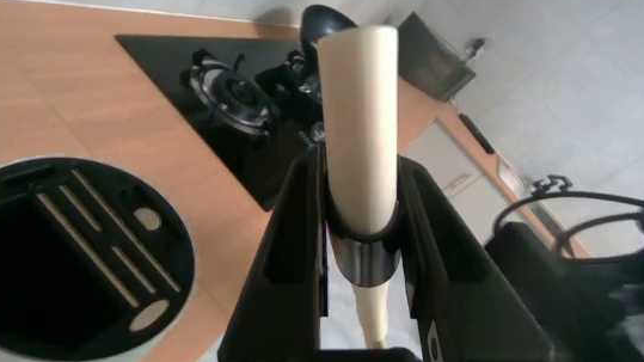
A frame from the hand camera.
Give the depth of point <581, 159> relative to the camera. ~1806 millimeters
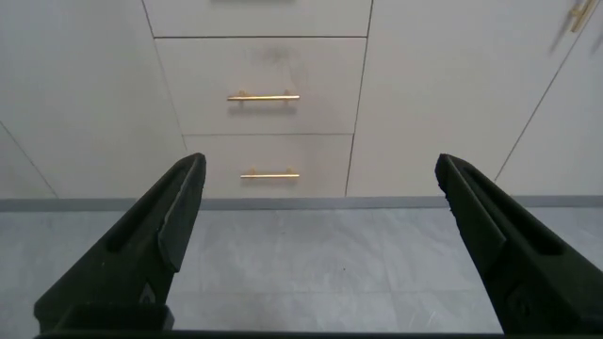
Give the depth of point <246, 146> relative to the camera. ~778 millimeters
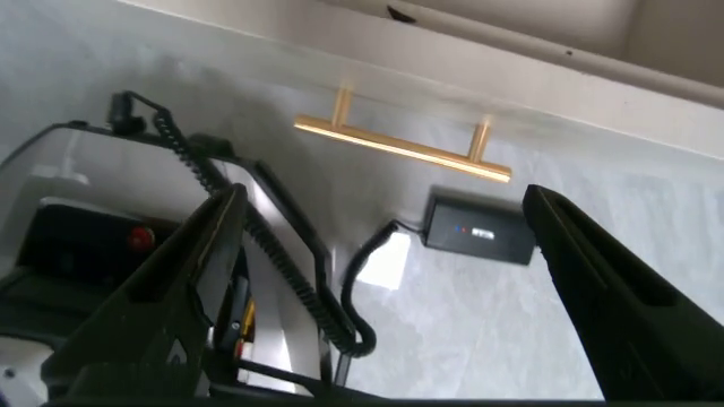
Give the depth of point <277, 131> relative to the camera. ~707 millimeters
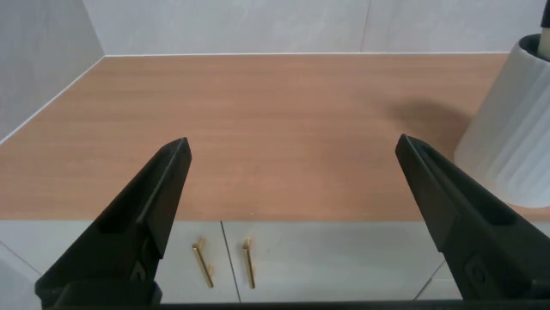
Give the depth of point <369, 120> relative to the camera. ~582 millimeters
